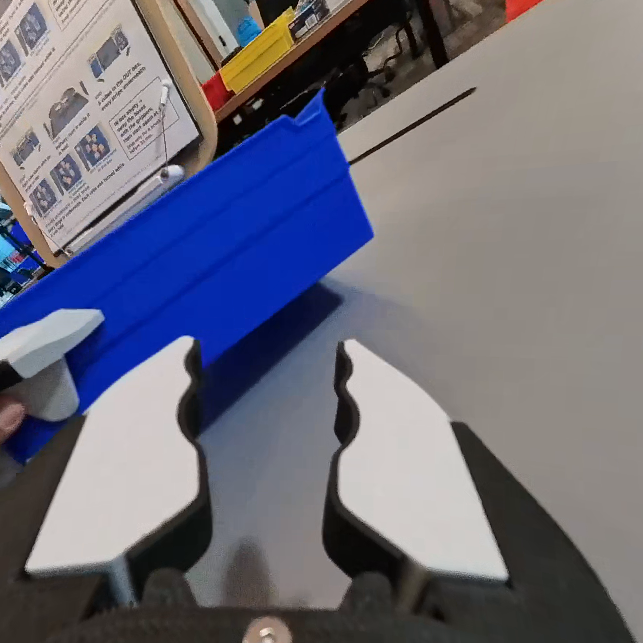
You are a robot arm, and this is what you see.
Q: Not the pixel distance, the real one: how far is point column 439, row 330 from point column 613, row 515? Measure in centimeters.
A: 13.4 centimeters
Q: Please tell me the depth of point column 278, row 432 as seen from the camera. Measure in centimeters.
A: 27.2 centimeters
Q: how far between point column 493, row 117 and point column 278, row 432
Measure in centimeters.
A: 37.9 centimeters
